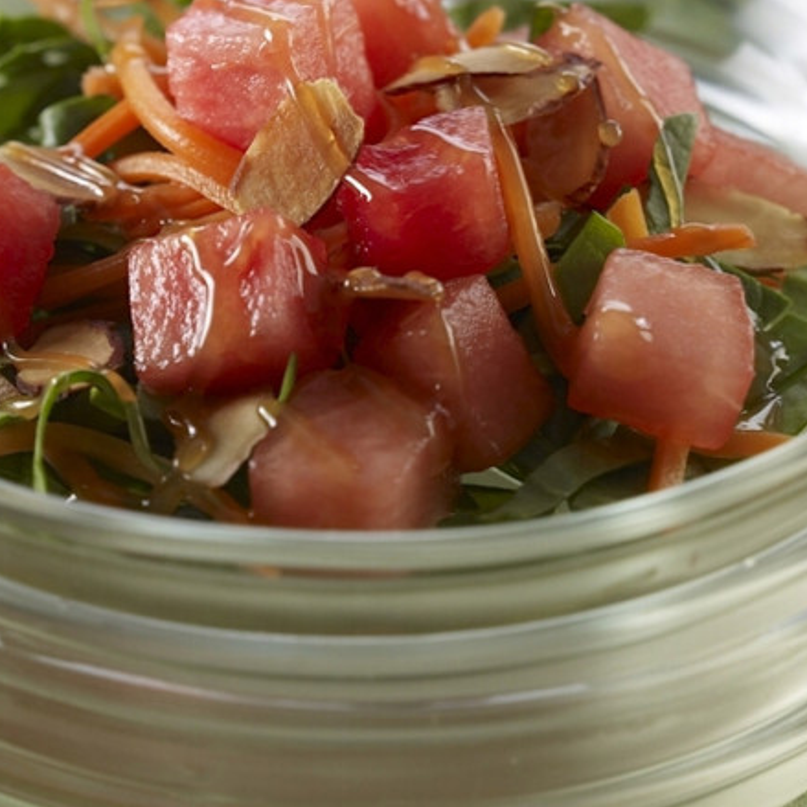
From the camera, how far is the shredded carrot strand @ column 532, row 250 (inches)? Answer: Roughly 12.4 inches from the viewpoint.
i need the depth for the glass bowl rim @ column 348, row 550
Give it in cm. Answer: 27.6 centimetres, roughly.
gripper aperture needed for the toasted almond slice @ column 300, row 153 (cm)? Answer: About 0.8 centimetres, judging by the image.
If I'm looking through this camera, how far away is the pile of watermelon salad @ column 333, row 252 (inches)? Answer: Depth: 12.5 inches.
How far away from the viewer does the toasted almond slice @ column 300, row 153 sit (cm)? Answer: It's 31.5 centimetres away.
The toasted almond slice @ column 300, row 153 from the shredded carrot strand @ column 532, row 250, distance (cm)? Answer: Around 2.2 centimetres.
